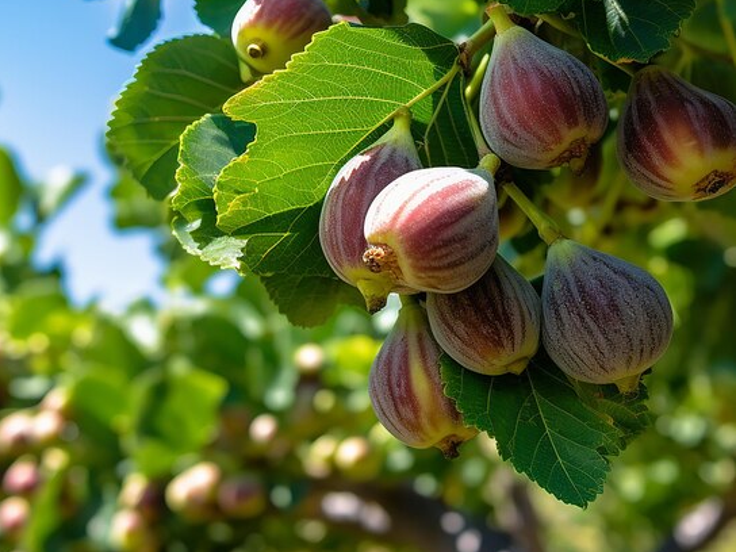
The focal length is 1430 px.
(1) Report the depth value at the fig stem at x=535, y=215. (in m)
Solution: 0.494 meters
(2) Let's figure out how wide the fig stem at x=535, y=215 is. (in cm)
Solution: 0.5 centimeters
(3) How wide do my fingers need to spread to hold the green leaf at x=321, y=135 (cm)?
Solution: 9.4 centimeters
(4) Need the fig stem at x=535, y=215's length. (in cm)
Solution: 2.6 centimeters
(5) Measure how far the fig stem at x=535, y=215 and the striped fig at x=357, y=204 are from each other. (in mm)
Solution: 73 millimeters
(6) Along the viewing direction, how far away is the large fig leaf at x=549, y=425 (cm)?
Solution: 46.7 centimeters
